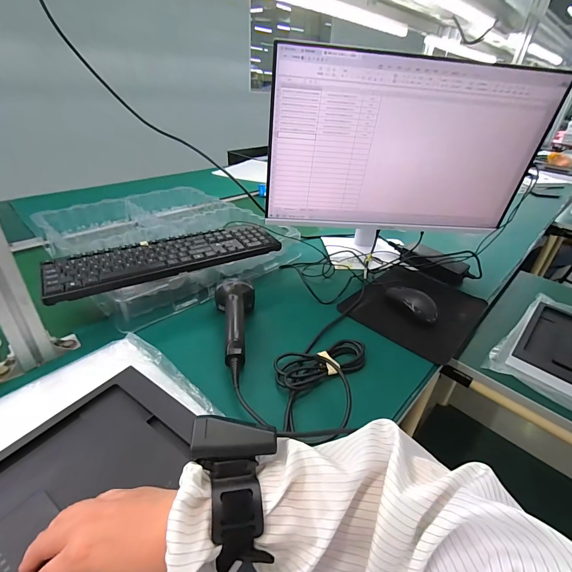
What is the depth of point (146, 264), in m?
0.585
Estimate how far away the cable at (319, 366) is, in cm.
48.4
